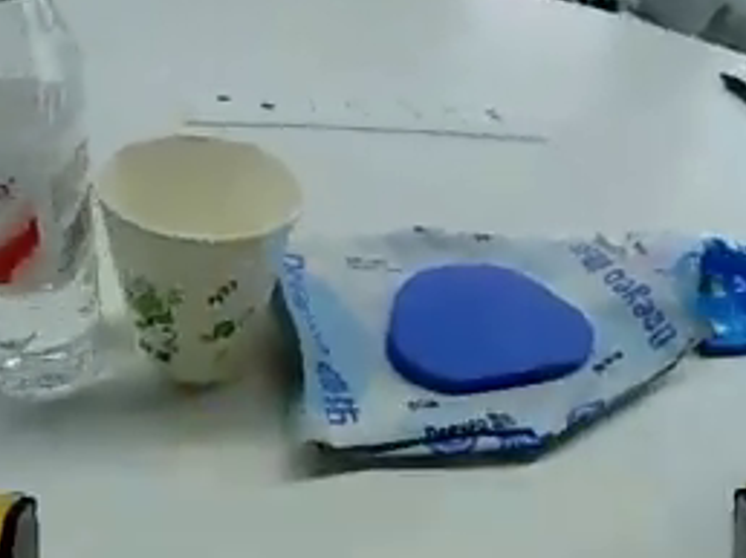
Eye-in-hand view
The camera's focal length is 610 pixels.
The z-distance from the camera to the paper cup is 22.6 cm.
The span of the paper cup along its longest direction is 8.6 cm.
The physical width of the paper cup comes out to 6.2 cm.
